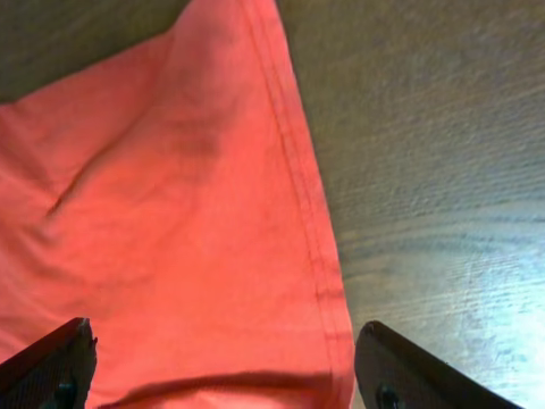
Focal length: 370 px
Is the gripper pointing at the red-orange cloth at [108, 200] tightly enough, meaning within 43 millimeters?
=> No.
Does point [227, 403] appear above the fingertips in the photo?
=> No.
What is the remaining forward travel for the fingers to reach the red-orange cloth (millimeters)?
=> 131 millimeters.
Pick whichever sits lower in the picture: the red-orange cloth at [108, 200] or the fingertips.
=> The fingertips.
